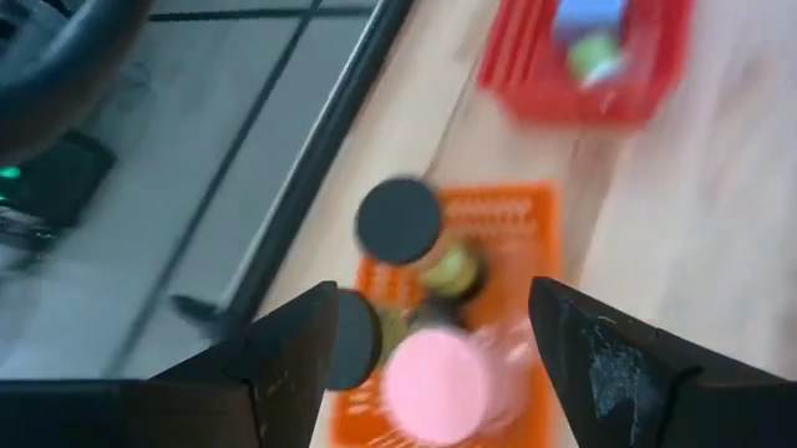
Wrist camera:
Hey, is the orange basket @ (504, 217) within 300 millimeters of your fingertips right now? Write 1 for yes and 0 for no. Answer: 1
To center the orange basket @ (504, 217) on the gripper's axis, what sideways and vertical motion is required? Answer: right: 53 millimeters; down: 23 millimeters
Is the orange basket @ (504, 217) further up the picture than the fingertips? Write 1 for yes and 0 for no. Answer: 1
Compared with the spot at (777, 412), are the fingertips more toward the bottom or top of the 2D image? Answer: top
